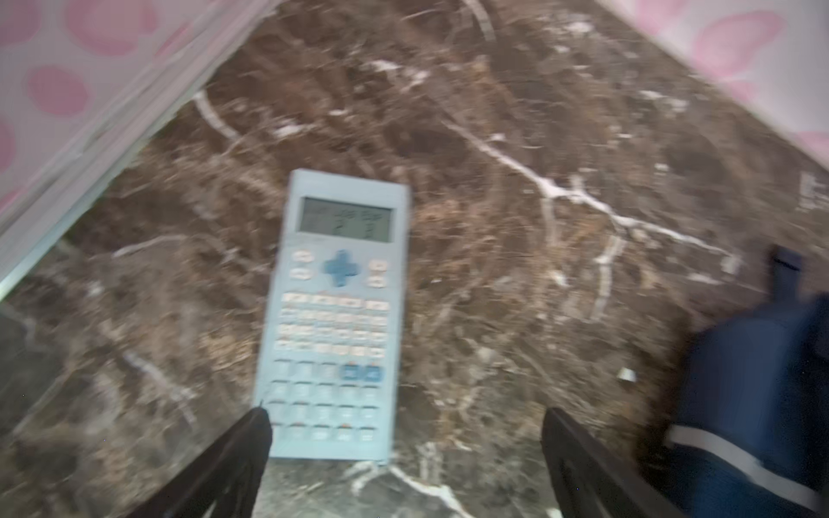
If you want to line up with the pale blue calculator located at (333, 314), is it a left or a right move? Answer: left
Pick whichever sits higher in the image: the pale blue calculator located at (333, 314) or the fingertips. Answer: the pale blue calculator located at (333, 314)
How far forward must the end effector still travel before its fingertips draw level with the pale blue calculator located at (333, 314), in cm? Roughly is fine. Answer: 8
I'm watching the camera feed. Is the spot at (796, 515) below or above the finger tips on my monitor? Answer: below
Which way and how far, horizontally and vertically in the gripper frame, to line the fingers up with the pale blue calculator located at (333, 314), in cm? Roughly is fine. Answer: 4 left, 2 down
